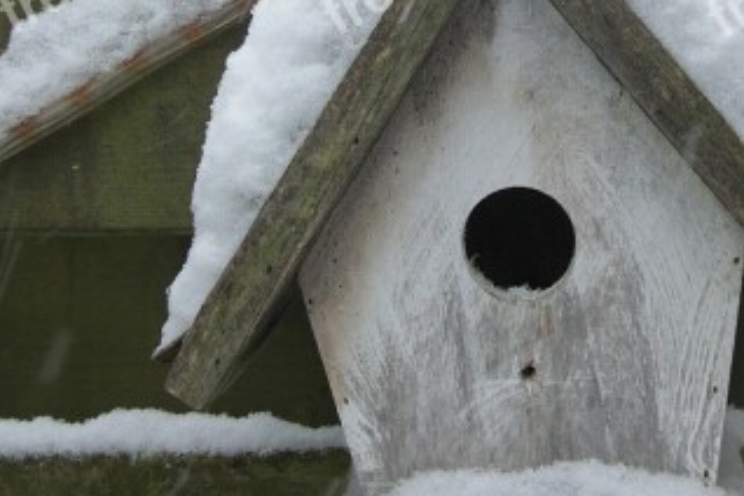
For the point at (40,396) and the birdhouse roof located at (401,71), whose distance to the camera is larger? Answer: The point at (40,396).
Find the distance between the point at (674,80) and the camera. Report lengths in cm. A rough figure will do. Answer: 67 cm.
Looking at this photo, what's the depth of the point at (157,216) in cm? A rough figure will do. Answer: 79 cm.
Along the viewing direction, how far away is the point at (529,450) in cm? A rough figure will do. Answer: 72 cm.
What's the distance between the point at (674,80) and the birdhouse roof located at (401,71) in cm? A rough figure will do. Answer: 9 cm.
If you stretched a string from the point at (157,216) straight to the point at (529,450), how long would it be in cm? A rough figure will do. Answer: 18 cm.
